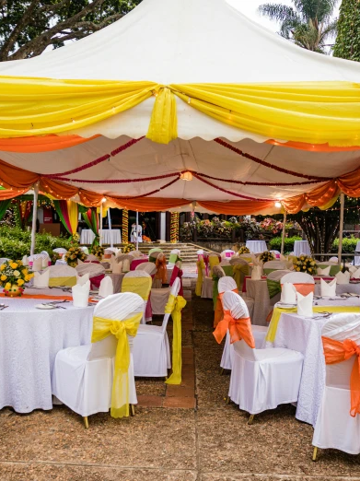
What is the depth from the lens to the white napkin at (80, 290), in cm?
397.3
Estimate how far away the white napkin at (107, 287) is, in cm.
450.0
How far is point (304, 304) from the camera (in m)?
3.799
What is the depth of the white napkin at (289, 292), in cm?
425.6
